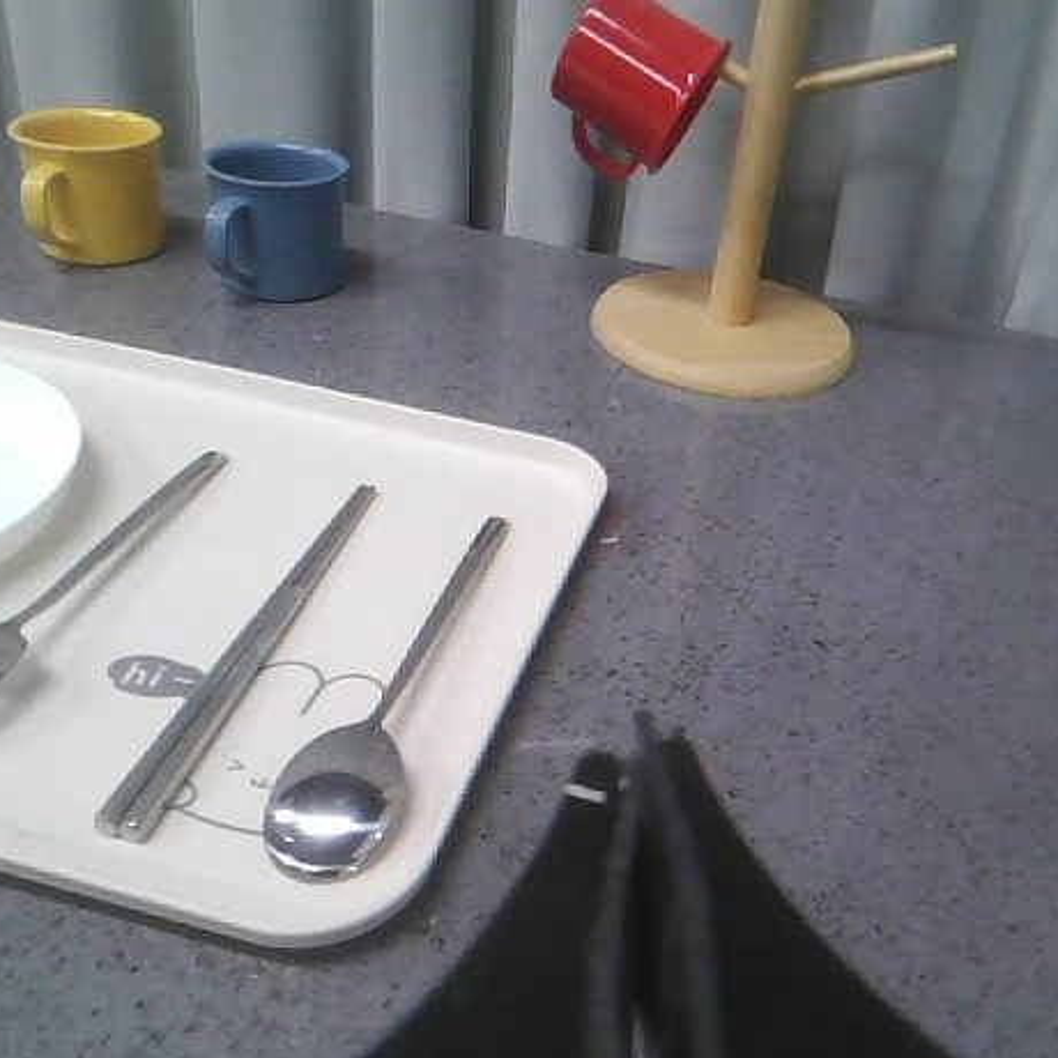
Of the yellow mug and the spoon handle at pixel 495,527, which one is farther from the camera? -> The yellow mug.
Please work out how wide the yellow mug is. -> 7.0cm.
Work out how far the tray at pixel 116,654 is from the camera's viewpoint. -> 37.4cm.
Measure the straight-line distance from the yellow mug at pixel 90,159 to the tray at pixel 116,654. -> 34.9cm.
